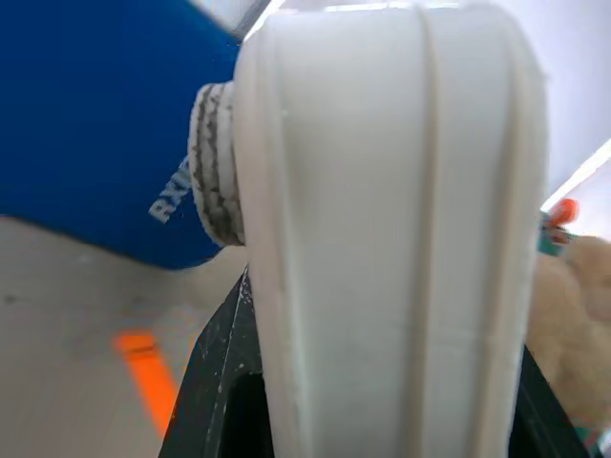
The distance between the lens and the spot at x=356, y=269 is 0.06 m.
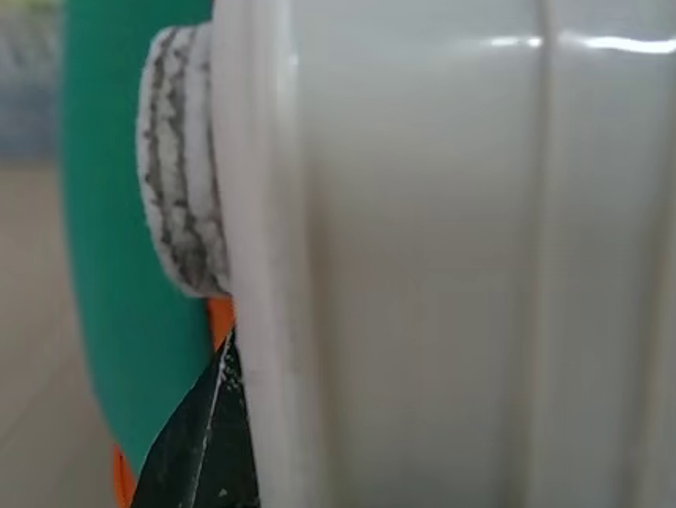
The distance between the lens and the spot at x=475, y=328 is 0.06 m.
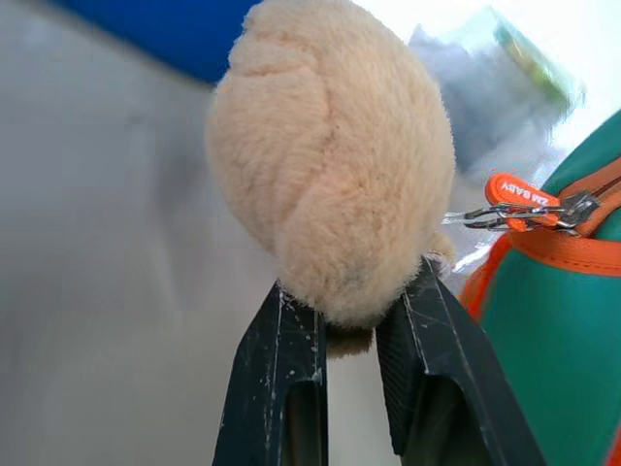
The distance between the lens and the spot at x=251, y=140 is 0.07 m.
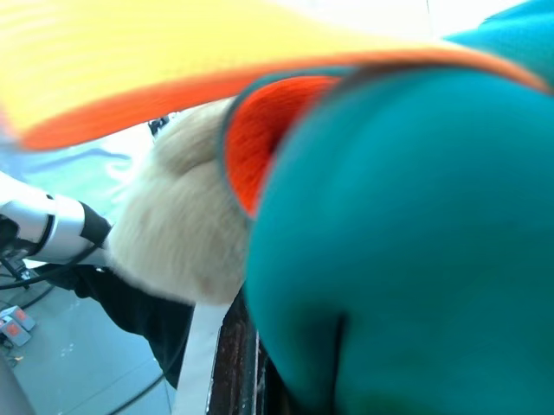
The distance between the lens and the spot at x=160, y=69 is 0.06 m.
